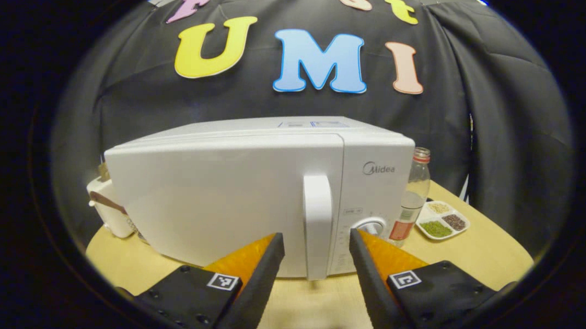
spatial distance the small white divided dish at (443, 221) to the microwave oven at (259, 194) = 46.9 centimeters.
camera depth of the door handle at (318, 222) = 13.7 centimeters.
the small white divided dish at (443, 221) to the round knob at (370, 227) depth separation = 14.2 centimeters.
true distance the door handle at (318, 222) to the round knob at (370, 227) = 7.4 centimeters.
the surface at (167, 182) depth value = 16.1 centimeters.
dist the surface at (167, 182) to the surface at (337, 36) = 76.5 centimeters.
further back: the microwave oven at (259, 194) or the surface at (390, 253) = The microwave oven at (259, 194).
